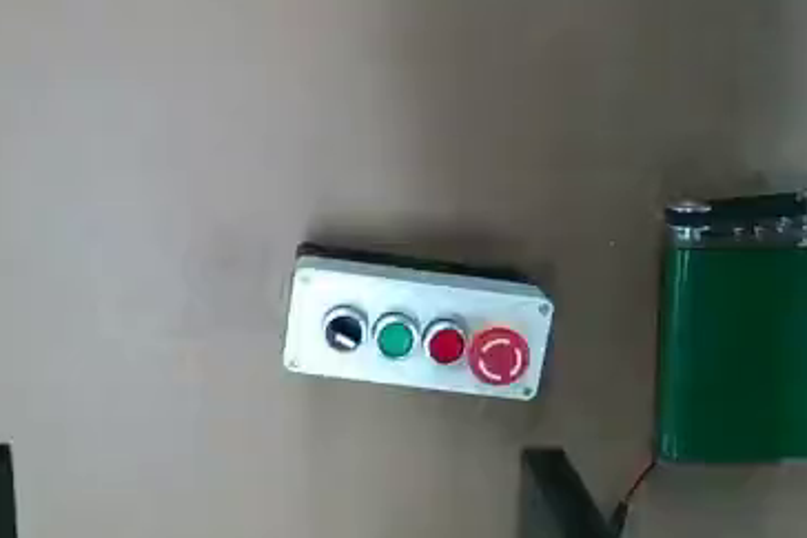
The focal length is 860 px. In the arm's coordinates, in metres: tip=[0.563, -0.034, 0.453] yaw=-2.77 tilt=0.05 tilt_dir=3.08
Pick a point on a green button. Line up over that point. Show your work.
Green button: pixel (395, 335)
Where the gripper would land: (287, 159)
Gap right in the picture: about 0.069 m
Gap up in the picture: about -0.105 m
Picture right, in the arm's axes = (cos(yaw), sin(yaw)) = (cos(-2.77), sin(-2.77)) = (-0.932, -0.363)
Picture up, in the arm's axes = (-sin(yaw), cos(yaw)) = (0.363, -0.932)
Move = gap right * picture right + gap up * picture up = 0.069 * (-0.932, -0.363) + (-0.105) * (0.363, -0.932) = (-0.102, 0.073) m
New position = tip + move = (0.563, -0.034) + (-0.102, 0.073) = (0.461, 0.039) m
Distance to move = sqrt((-0.102)^2 + 0.073^2) = 0.125 m
Lined up before the move (within 0.02 m)? 0.125 >= 0.02, so no
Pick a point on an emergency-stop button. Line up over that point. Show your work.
Emergency-stop button: pixel (499, 357)
Where the gripper would land: (287, 159)
Gap right in the picture: about 0.133 m
Gap up in the picture: about -0.117 m
Picture right, in the arm's axes = (cos(yaw), sin(yaw)) = (cos(-2.77), sin(-2.77)) = (-0.932, -0.363)
Picture up, in the arm's axes = (-sin(yaw), cos(yaw)) = (0.363, -0.932)
Move = gap right * picture right + gap up * picture up = 0.133 * (-0.932, -0.363) + (-0.117) * (0.363, -0.932) = (-0.166, 0.061) m
New position = tip + move = (0.563, -0.034) + (-0.166, 0.061) = (0.397, 0.027) m
Distance to move = sqrt((-0.166)^2 + 0.061^2) = 0.177 m
Lined up before the move (within 0.02 m)? 0.177 >= 0.02, so no
